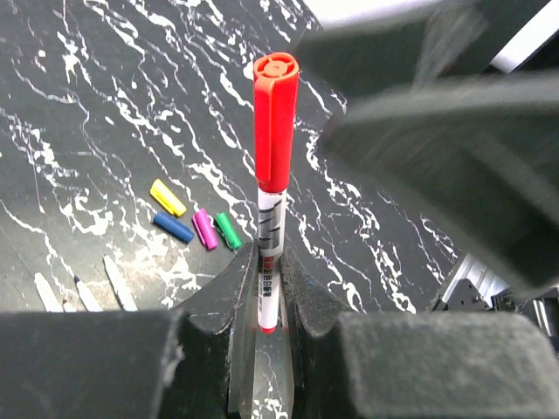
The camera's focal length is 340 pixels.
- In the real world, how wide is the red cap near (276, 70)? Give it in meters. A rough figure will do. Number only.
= 0.01
